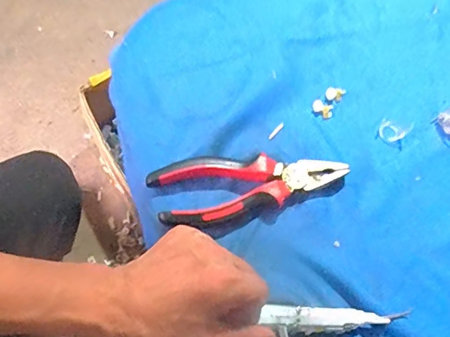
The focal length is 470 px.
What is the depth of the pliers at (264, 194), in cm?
38.3
